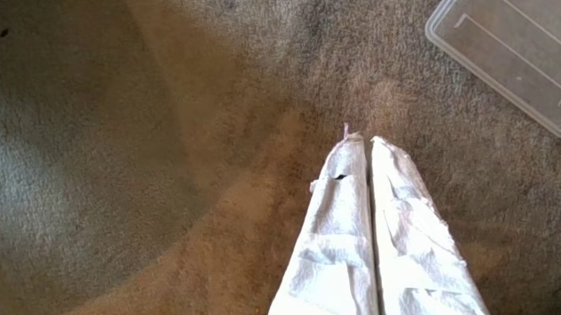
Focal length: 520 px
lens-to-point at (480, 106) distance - 51.9 centimeters
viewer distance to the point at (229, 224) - 56.0 centimeters
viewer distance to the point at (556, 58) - 50.4 centimeters
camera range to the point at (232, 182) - 55.5 centimeters
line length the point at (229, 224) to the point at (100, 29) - 24.1 centimeters
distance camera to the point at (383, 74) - 52.6 centimeters
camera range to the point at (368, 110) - 53.1 centimeters
